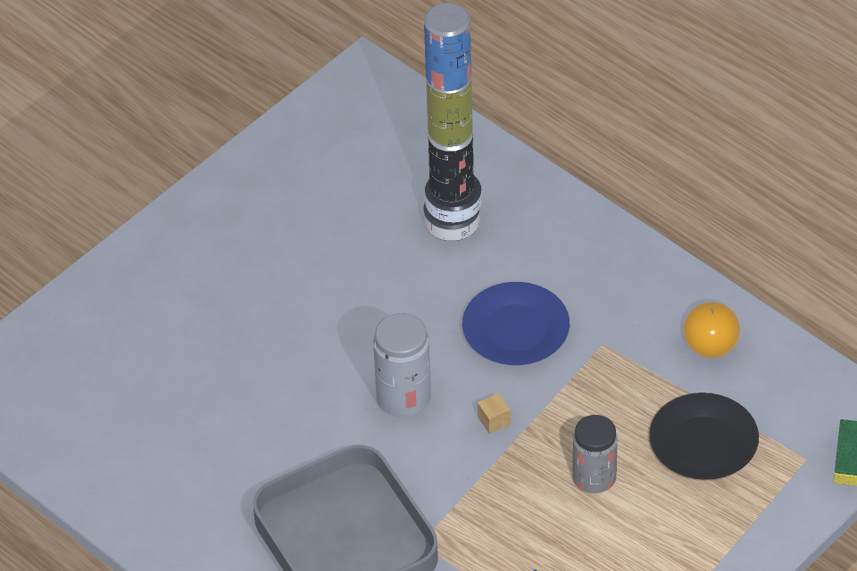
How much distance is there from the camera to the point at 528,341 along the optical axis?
5.231 m

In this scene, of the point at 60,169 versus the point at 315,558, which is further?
the point at 60,169

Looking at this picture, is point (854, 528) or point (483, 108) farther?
point (483, 108)

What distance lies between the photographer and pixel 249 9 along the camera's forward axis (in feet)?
21.645

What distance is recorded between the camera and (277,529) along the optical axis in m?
5.024

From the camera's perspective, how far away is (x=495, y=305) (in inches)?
207.56

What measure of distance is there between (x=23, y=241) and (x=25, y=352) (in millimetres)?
1026

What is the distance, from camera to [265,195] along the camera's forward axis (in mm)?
5430

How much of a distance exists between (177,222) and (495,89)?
1.196 metres

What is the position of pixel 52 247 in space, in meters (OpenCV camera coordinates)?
(-0.659, -0.066, 6.237)

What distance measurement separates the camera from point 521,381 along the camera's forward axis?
5188 mm

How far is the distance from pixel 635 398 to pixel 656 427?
73mm

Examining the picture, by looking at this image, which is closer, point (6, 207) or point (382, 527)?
point (382, 527)

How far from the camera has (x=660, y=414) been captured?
16.809 feet

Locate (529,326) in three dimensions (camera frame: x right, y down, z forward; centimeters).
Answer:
(14.9, 6.0, 524.9)

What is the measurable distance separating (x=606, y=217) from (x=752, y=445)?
489 mm

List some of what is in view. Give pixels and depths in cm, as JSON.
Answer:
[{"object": "jar", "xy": [594, 454], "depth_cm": 498.2}]

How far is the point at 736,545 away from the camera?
4.993 m
